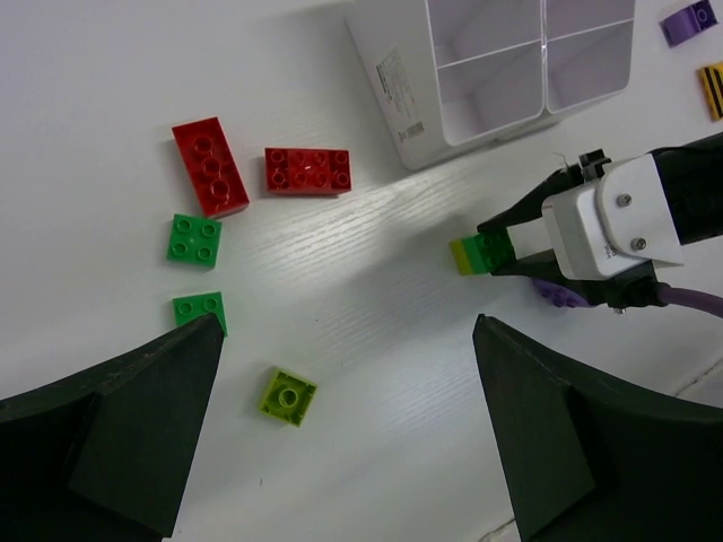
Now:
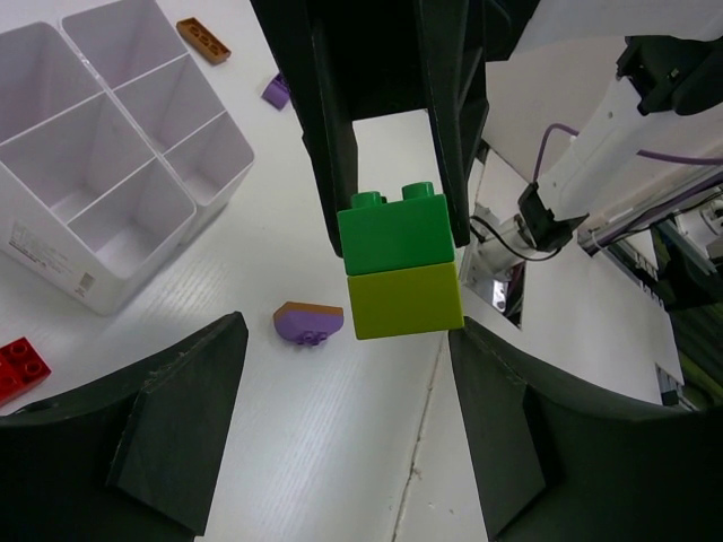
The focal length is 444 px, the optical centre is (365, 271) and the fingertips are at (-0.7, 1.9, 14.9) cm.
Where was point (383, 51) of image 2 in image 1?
out of view
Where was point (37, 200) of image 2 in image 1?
[430, 34]
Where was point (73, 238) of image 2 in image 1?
[435, 84]
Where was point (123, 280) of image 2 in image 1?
[447, 145]
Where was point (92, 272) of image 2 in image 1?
[425, 124]
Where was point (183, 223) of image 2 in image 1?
[522, 119]
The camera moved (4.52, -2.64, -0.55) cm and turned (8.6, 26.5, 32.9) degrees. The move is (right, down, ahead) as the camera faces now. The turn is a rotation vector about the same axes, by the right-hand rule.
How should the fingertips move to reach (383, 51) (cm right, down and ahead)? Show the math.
In image 1: out of view, so can't triangulate
Estimated depth ≈ 17.0 cm
Right of the camera = (x − centre x) × depth ÷ focal length = (383 − 365) × 17.0 ÷ 444 = 0.7 cm
Down from the camera = (y − centre y) × depth ÷ focal length = (51 − 271) × 17.0 ÷ 444 = -8.4 cm
From the fingertips = (right, down, depth) − fingertips = (0.7, -8.4, 17.0) − (-0.7, 1.9, 14.9) = (1.4, -10.3, 2.1) cm
Would the fingertips close on that exact spot? no
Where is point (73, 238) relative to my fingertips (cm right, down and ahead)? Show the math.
In image 1: (435, 84)
Lens distortion: small
Corrected for the turn = (435, 84) rotated by (-8.6, -26.5, -32.9) degrees = (137, 195)
Parallax in x = 137 − 73 = 64 px
Pixels from centre = 137 − 365 = -228 px
Depth = (focal length × move right − pixels from centre × move ahead) ÷ parallax = (444 × 4.52 − (-228) × (-0.55)) ÷ 64 = (2006.88 − 125.4) ÷ 64 = 1881.48 ÷ 64 = 29.4 cm
Right of the camera ≈ -19.6 cm
Down from the camera ≈ -2.2 cm
From the fingertips = (right, down, depth) − fingertips = (-19.6, -2.2, 29.4) − (-0.7, 1.9, 14.9) = (-18.9, -4.1, 14.5) cm
Would the fingertips close on that exact spot? no
